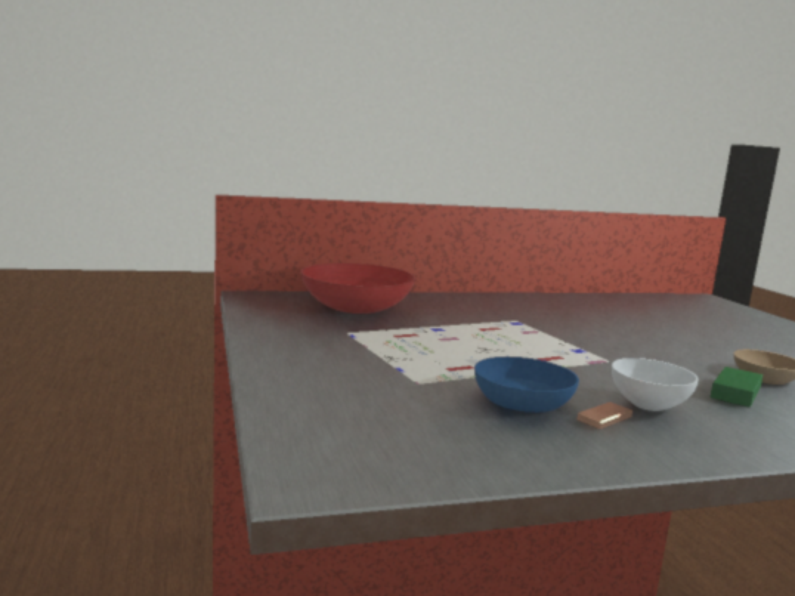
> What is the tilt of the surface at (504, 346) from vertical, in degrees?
90
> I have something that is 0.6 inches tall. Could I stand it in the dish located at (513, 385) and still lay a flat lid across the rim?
yes
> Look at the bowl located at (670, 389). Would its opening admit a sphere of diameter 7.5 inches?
no
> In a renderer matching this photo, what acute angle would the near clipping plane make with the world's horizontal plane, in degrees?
77
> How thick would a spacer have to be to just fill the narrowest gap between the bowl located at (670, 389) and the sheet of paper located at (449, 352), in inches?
3.8
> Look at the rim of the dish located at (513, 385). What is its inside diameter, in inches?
4.4
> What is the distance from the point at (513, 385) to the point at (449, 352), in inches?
5.6
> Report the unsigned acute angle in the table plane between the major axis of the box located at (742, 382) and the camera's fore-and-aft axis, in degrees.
34
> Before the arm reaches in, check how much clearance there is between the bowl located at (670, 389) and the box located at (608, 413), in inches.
0.7
